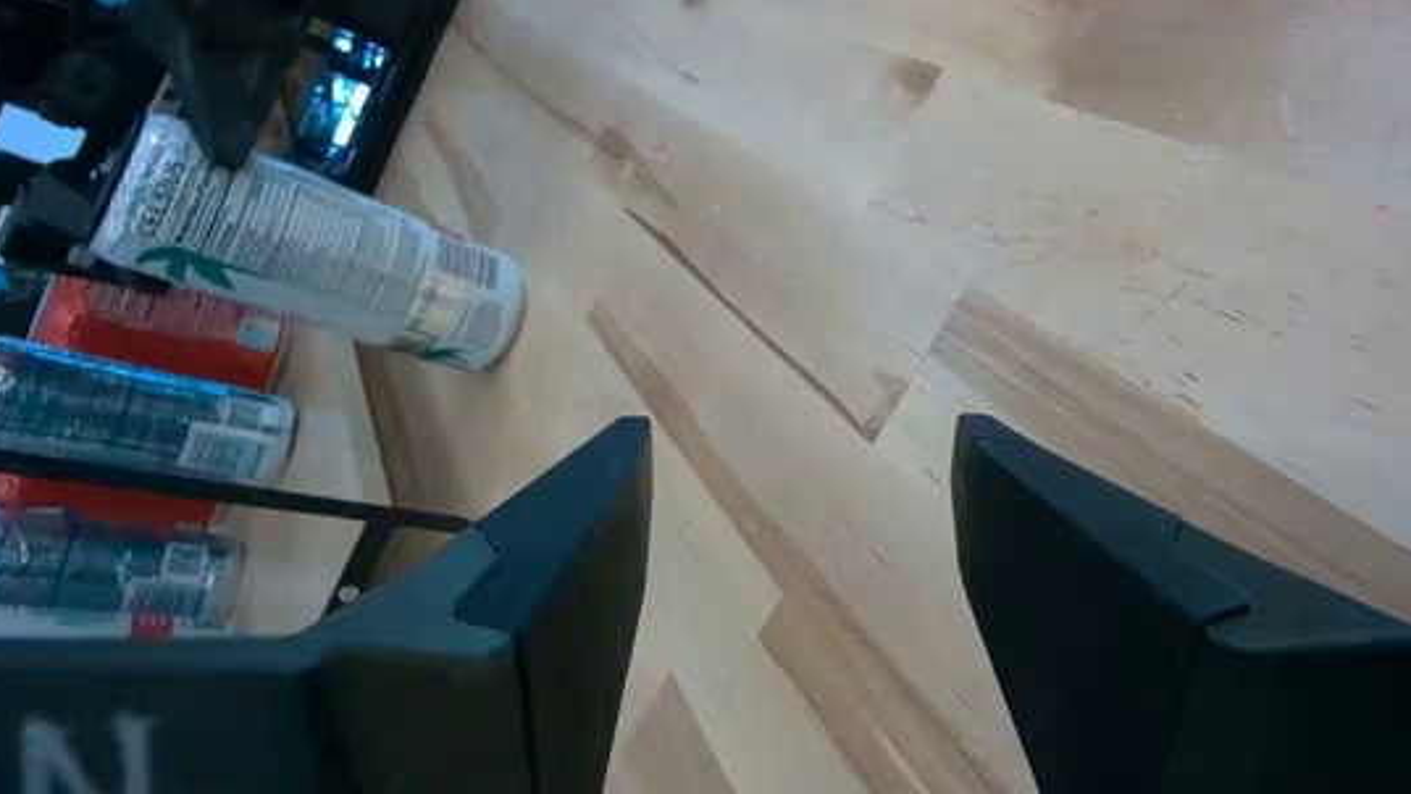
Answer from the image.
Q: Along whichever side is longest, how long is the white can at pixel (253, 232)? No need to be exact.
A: Roughly 6 in
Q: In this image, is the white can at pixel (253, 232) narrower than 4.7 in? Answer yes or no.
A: Yes
